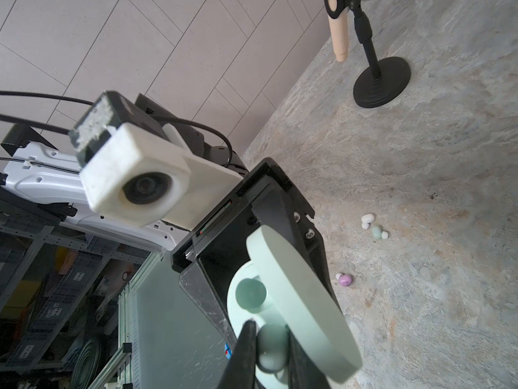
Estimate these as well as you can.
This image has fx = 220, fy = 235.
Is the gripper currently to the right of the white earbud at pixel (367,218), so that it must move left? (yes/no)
No

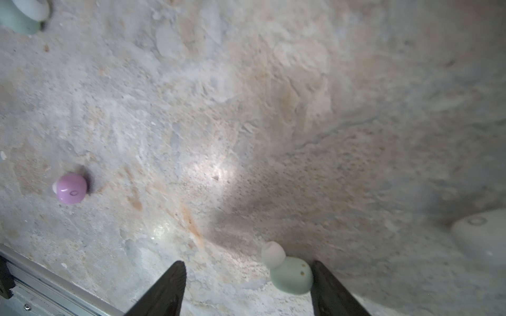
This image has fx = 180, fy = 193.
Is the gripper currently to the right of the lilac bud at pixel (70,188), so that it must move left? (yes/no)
Yes

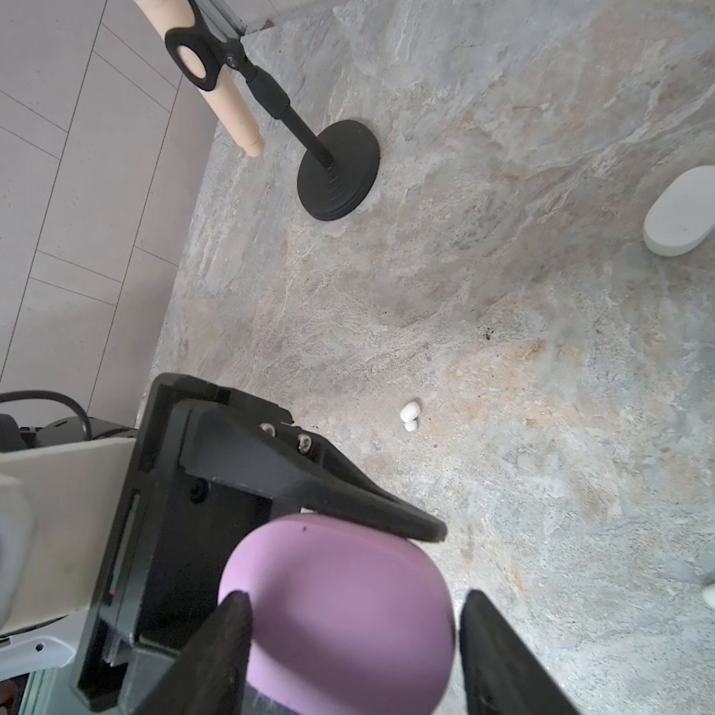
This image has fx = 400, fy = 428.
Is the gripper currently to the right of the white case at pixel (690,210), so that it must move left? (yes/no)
No

